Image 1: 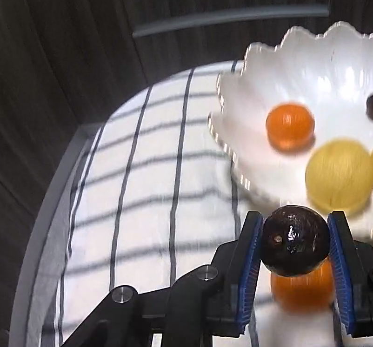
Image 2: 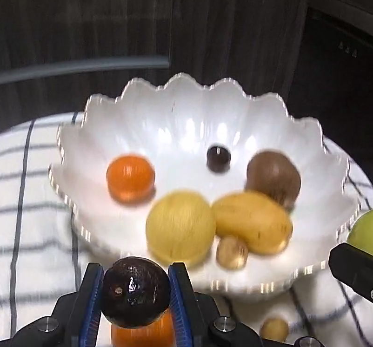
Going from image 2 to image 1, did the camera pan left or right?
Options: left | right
left
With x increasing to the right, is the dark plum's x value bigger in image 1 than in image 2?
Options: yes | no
yes
